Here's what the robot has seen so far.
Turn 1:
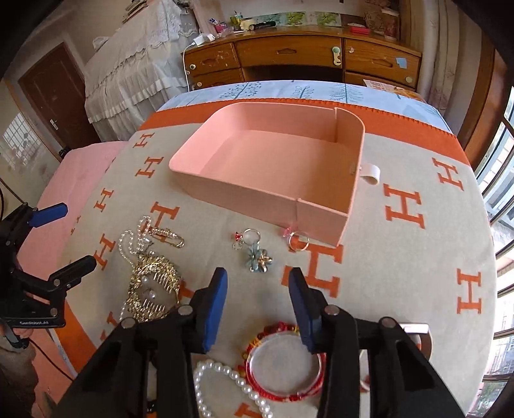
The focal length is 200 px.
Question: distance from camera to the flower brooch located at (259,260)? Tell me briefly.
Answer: Somewhere near 161 millimetres.

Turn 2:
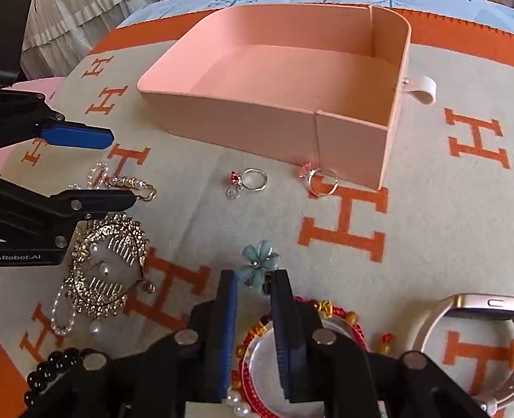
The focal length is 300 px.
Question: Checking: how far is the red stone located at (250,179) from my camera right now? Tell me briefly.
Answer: The red stone located at (250,179) sits about 183 millimetres away.

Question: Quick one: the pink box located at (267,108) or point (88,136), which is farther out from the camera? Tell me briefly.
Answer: The farther one is point (88,136).

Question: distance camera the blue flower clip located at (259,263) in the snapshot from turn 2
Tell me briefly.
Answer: It's 125 millimetres away.

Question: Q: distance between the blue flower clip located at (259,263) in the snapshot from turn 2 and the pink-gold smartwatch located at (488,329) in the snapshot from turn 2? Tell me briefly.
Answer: 120 millimetres or so.

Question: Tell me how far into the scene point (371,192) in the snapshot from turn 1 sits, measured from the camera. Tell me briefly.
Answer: It's roughly 170 millimetres from the lens.

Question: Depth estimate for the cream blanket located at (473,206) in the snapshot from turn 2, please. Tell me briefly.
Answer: Maybe 139 millimetres.

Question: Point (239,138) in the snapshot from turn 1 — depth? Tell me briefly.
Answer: 246 millimetres, roughly.

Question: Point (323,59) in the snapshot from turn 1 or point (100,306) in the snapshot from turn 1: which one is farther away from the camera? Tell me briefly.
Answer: Point (323,59) in the snapshot from turn 1 is the more distant one.

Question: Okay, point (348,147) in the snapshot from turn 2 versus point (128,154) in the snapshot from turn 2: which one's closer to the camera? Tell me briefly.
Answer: It looks like point (348,147) in the snapshot from turn 2 is nearer.

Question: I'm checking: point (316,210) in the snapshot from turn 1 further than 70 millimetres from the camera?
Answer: Yes.

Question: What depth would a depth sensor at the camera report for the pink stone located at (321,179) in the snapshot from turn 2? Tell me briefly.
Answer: It's about 171 millimetres away.

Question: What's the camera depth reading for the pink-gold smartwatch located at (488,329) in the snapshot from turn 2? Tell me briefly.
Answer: 107 millimetres or so.

